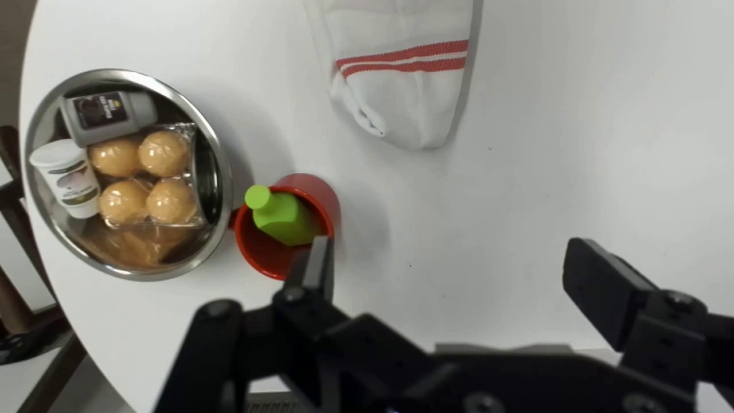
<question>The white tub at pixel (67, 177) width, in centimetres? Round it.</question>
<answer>Roughly 4 centimetres</answer>
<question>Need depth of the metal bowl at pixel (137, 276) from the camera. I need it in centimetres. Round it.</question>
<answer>Roughly 41 centimetres</answer>
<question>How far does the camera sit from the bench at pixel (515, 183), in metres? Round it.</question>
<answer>Roughly 0.42 metres</answer>
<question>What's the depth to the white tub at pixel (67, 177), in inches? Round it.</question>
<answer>Roughly 16 inches</answer>
